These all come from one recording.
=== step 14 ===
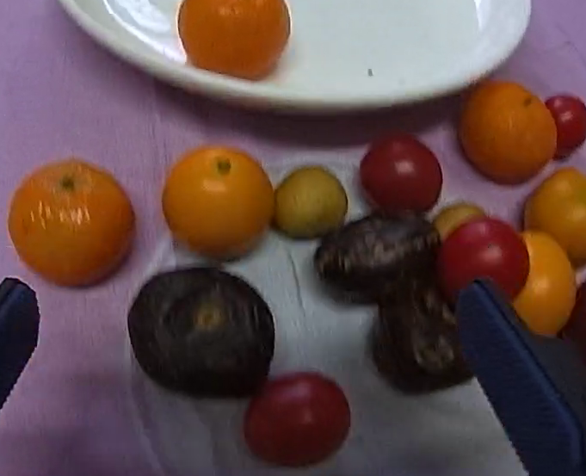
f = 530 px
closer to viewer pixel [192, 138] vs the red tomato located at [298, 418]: the red tomato located at [298, 418]
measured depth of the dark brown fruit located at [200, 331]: 15.3cm
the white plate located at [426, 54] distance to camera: 23.7cm
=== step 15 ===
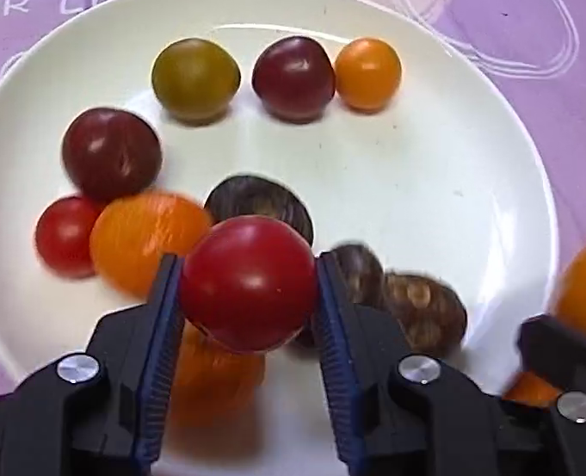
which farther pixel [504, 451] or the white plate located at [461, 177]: the white plate located at [461, 177]
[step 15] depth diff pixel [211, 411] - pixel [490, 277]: -6.3cm
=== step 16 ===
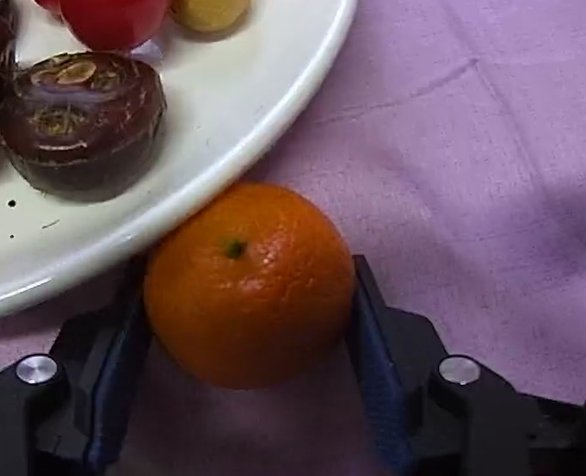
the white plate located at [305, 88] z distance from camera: 10.9cm
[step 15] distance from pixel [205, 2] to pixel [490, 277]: 20.3cm
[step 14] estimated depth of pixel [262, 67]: 20.1cm
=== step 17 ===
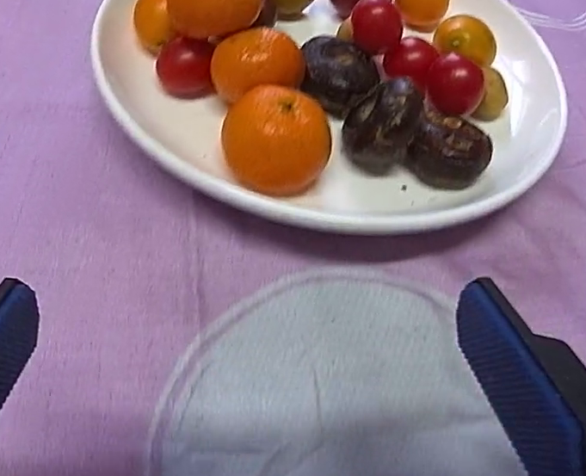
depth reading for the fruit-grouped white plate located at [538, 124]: 25.3cm
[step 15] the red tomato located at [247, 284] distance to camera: 10.5cm
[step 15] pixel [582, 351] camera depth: 11.0cm
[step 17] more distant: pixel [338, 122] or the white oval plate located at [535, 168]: pixel [338, 122]
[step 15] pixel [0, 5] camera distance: 27.0cm
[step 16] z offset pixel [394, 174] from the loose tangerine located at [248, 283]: 4.6cm
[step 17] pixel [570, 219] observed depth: 24.9cm
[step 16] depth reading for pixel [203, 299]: 9.6cm
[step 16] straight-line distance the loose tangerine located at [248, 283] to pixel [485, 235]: 7.3cm
